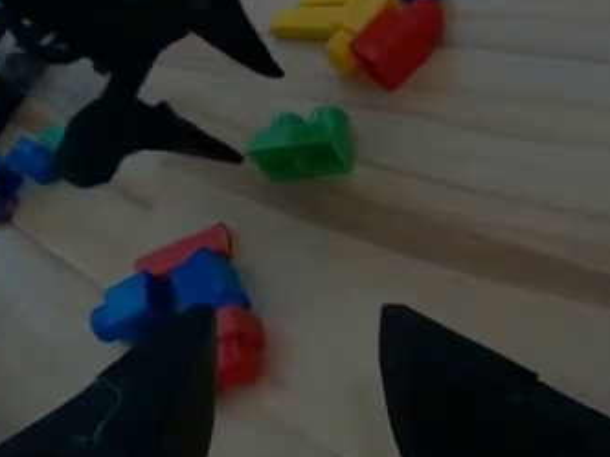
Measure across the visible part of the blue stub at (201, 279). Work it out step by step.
True span ~ 4.2 cm
Edges: (174, 281), (238, 278)
Span in the image = sqrt((238 - 174)**2 + (281 - 278)**2) = 64 px
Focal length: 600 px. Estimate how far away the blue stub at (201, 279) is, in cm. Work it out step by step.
Depth = focal length * true span / span in the image = 600 * 4.2 / 64 = 39.4 cm
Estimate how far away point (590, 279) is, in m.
0.283
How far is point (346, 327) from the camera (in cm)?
34.3
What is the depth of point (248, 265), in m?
0.404
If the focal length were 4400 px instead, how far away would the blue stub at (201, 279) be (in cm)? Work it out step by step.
Depth = focal length * true span / span in the image = 4400 * 4.2 / 64 = 288.8 cm
